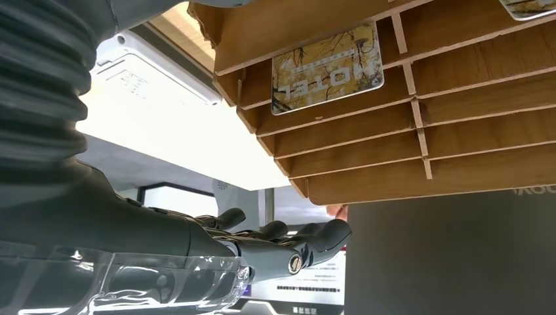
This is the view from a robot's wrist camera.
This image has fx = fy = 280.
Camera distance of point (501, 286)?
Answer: The camera's distance to point (501, 286) comes out to 223 mm.
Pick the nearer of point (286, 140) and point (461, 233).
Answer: Of point (286, 140) and point (461, 233), the camera is closer to point (286, 140).
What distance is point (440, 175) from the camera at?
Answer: As far as I can tell, point (440, 175) is 199 mm from the camera.
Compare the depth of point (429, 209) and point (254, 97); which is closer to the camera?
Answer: Of point (429, 209) and point (254, 97), the one in front from the camera's view is point (254, 97).
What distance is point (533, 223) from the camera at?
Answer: The camera's distance to point (533, 223) comes out to 234 mm.
